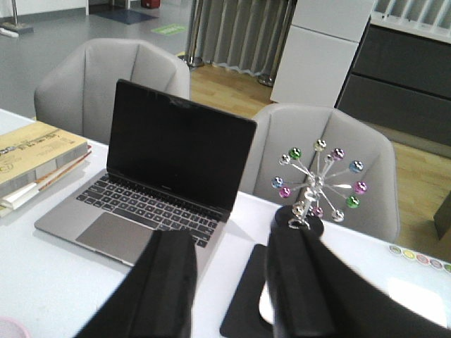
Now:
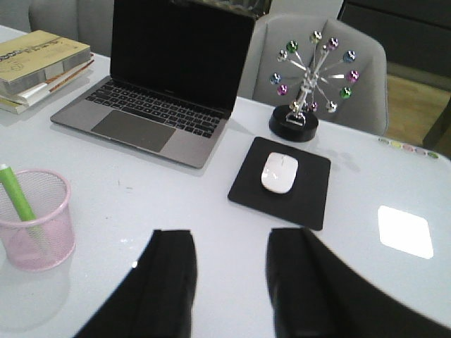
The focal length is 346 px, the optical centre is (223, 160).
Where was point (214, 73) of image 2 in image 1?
[213, 173]
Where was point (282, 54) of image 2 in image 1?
[285, 158]
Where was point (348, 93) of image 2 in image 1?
[356, 202]
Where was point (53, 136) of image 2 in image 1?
[33, 246]
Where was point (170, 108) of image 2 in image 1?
[165, 209]
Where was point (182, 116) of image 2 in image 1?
[177, 219]
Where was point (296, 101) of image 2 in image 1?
[299, 206]
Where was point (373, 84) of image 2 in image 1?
[381, 183]
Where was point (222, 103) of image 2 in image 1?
[221, 203]
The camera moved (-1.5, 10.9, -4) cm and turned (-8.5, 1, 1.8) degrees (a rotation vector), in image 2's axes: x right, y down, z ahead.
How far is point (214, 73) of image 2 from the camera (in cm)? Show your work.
In image 1: (213, 173)
Lens distortion: small
With the camera's turn undone = (213, 173) rotated by (8.5, -1, -1.8) degrees = (206, 122)
Disparity in y = 122 - 73 = 49 px
Pixels from centre = 122 - 160 = -38 px
Depth = (focal length * move down - pixels from centre * move ahead) / disparity = (346 * 10.9 - (-38) * (-4)) / 49 = (3771.4 - 152) / 49 = 3619.4 / 49 = 73.9 cm
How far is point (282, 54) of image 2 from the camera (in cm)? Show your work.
In image 1: (285, 158)
Lens distortion: small
With the camera's turn undone = (285, 158) rotated by (8.5, -1, -1.8) degrees = (279, 104)
Disparity in y = 104 - 54 = 50 px
Pixels from centre = 104 - 160 = -56 px
Depth = (focal length * move down - pixels from centre * move ahead) / disparity = (346 * 10.9 - (-56) * (-4)) / 50 = (3771.4 - 224) / 50 = 3547.4 / 50 = 70.9 cm
